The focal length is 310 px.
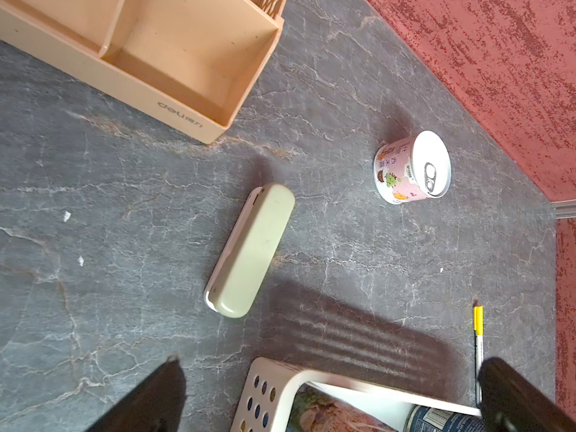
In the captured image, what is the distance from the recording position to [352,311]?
33.8cm

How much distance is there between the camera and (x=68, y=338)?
0.222 meters

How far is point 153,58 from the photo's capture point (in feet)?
0.824

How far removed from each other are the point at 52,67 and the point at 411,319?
1.374ft

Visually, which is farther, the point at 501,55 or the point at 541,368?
the point at 541,368

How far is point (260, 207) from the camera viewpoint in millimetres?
251

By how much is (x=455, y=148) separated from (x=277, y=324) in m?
0.394

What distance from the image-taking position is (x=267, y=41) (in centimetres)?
21.6

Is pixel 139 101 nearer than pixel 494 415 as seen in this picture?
No

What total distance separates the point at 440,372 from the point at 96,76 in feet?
1.575

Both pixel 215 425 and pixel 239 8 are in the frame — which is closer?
pixel 239 8

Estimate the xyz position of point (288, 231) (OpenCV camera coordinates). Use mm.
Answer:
(3, 13, 307)

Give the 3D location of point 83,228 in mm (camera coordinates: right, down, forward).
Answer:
(-135, 7, 230)

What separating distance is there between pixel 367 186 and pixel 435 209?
0.141m

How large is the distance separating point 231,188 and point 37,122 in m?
0.132

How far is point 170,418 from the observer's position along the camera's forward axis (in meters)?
0.096

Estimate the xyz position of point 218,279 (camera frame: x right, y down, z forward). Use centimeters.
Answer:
(-5.0, 4.4, 24.5)

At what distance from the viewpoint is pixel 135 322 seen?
0.240m

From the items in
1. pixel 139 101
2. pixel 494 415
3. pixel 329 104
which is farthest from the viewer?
pixel 329 104

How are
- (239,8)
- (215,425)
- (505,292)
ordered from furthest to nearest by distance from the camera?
(505,292)
(215,425)
(239,8)

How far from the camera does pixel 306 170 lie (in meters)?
0.323

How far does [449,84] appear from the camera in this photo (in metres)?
0.510

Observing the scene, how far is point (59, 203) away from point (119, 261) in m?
0.051
